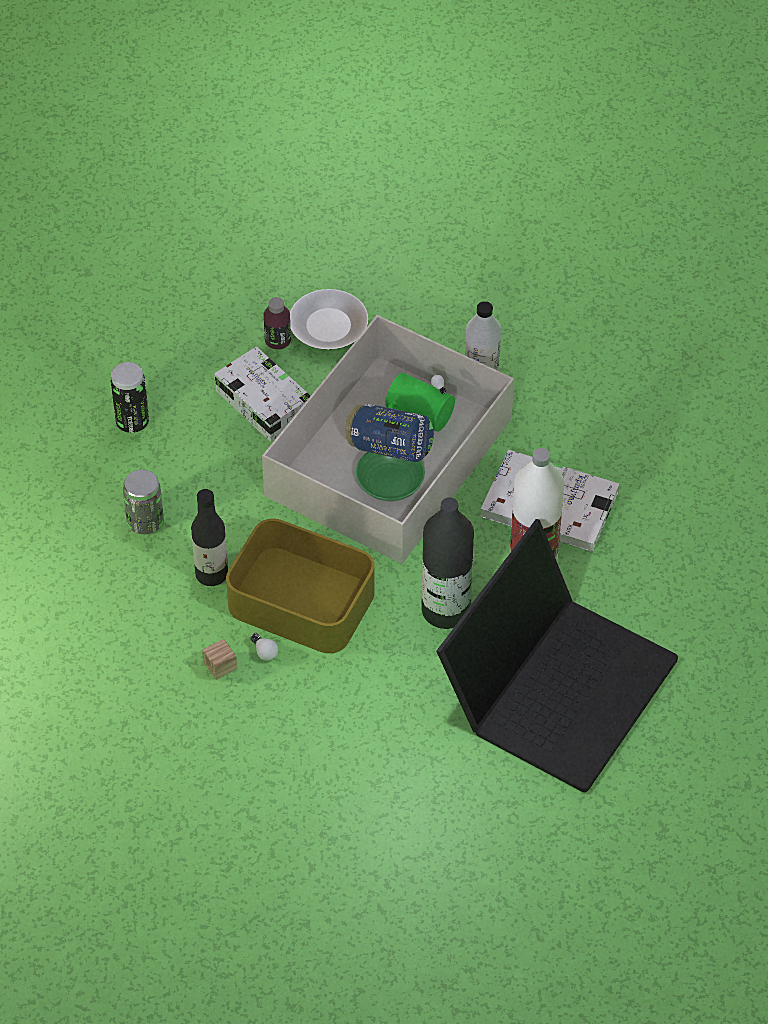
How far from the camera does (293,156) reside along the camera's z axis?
5.585 meters

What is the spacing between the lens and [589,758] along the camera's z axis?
4.700 m

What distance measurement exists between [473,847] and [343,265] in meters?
1.343

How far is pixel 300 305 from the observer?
5317mm

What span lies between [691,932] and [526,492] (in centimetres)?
81.4

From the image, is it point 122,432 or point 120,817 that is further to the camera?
point 122,432

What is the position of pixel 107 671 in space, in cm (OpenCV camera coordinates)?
(-49.0, 28.2, 482.1)

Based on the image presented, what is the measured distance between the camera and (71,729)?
4748 millimetres

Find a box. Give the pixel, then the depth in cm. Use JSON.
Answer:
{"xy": [260, 392], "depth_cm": 513.9}

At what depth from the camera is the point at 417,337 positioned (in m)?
5.141

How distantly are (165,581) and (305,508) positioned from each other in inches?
11.54

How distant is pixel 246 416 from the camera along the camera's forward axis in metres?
5.158

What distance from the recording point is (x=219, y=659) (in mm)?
4784

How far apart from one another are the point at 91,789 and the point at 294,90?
1.731 metres

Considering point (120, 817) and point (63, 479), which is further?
point (63, 479)

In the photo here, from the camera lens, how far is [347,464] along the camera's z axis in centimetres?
509.8

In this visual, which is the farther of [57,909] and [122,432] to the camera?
[122,432]

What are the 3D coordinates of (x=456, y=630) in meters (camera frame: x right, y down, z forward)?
(0.123, 0.202, 4.636)
